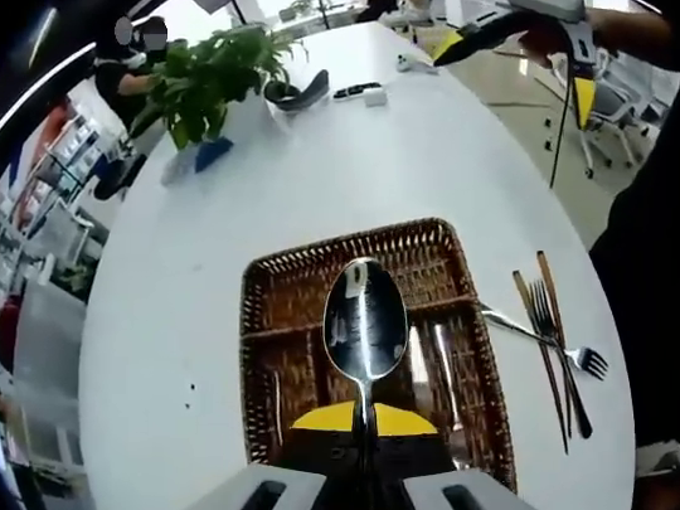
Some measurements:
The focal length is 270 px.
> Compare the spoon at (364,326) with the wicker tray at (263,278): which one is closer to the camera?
the spoon
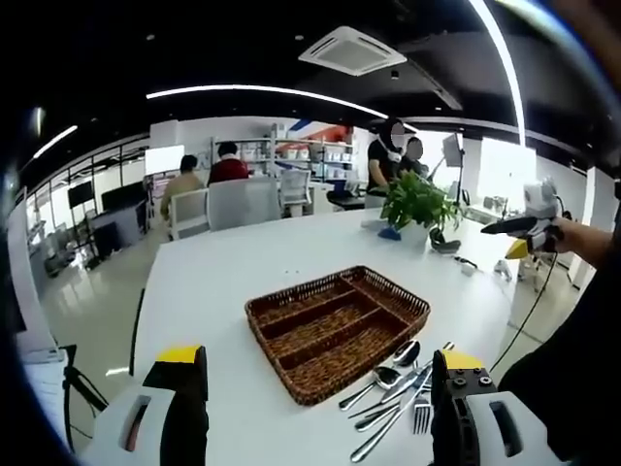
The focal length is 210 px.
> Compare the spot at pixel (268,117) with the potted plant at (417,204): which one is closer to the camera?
the potted plant at (417,204)
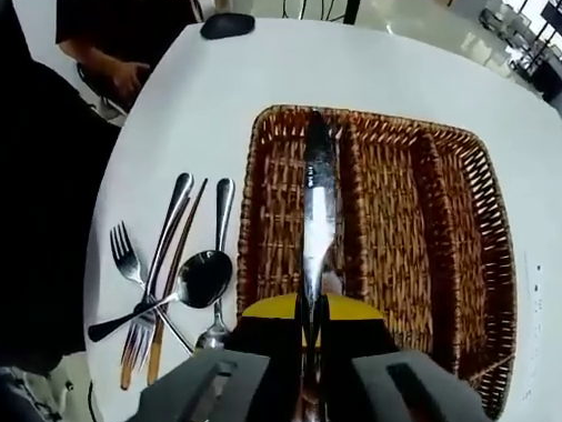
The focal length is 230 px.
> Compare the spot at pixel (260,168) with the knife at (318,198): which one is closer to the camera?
the knife at (318,198)
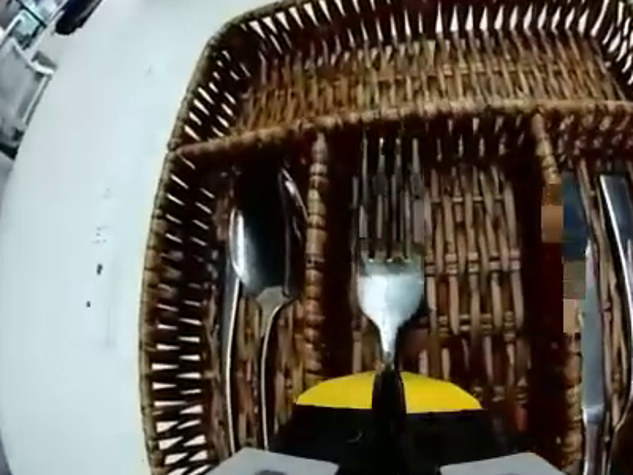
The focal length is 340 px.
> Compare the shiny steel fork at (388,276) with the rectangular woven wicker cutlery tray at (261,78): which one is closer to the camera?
the shiny steel fork
